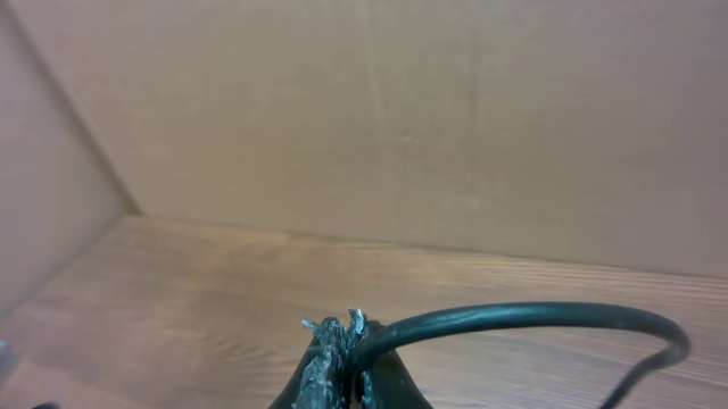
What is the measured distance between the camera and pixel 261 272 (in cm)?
70.5

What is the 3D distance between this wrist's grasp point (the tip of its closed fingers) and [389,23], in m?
0.449

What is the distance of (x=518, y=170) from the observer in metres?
0.523

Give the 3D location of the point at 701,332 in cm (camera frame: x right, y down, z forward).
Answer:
(42.9, 16.4, 46.2)

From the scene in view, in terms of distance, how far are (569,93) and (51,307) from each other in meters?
0.992

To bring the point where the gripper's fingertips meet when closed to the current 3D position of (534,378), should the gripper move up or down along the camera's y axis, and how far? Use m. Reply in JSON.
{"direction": "down", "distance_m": 0.186}

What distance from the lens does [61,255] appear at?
2.786 ft

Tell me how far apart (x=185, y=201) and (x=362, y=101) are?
53.5 centimetres

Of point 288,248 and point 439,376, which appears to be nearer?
point 439,376

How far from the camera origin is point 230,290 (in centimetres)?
68.4

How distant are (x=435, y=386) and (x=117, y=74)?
0.755 m

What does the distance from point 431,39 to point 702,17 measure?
0.264 metres

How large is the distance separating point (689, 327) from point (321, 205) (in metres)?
0.570

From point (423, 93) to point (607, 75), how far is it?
213mm

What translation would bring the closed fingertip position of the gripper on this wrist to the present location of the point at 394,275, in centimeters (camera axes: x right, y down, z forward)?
(5.7, 9.0, 53.8)

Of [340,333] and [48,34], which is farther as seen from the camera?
[48,34]

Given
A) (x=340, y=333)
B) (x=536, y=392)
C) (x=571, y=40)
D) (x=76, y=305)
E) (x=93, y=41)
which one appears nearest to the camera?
(x=340, y=333)

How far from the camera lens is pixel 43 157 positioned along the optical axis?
795mm

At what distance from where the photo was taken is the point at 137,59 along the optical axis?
25.28 inches

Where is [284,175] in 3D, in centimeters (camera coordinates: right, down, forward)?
(-14.1, -5.0, 68.8)

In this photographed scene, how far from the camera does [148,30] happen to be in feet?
1.947

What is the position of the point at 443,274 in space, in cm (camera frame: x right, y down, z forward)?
(13.7, 12.0, 61.4)

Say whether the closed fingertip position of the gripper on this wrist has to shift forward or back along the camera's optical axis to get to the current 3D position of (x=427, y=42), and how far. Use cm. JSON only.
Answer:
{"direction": "forward", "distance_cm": 36.3}

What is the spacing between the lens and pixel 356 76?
519 mm

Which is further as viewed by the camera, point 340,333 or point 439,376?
point 439,376

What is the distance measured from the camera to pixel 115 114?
0.754m

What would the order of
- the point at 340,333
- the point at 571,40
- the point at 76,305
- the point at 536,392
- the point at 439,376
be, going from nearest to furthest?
the point at 340,333 → the point at 571,40 → the point at 536,392 → the point at 439,376 → the point at 76,305
